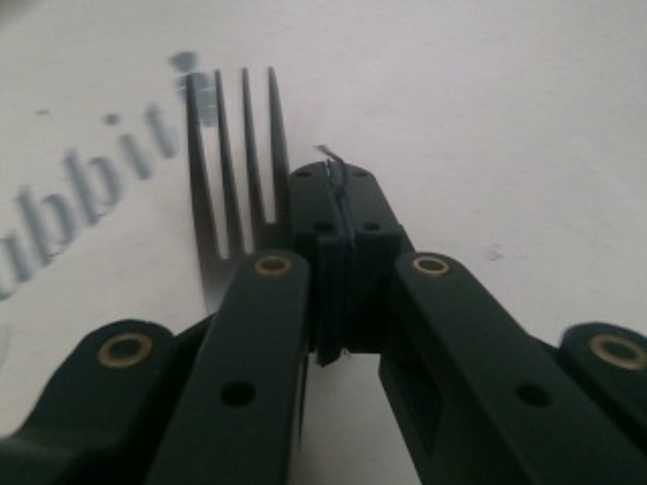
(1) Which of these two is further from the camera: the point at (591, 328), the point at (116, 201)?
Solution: The point at (116, 201).
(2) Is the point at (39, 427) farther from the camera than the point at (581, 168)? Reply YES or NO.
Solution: NO.
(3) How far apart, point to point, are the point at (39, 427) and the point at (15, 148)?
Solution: 7.3cm.
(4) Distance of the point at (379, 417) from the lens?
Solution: 10.8cm.
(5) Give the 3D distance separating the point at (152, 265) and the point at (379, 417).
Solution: 6.6cm.
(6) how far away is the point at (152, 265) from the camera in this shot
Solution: 10.0cm.
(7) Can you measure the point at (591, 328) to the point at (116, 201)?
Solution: 9.7cm.
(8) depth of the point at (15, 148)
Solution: 9.5cm.
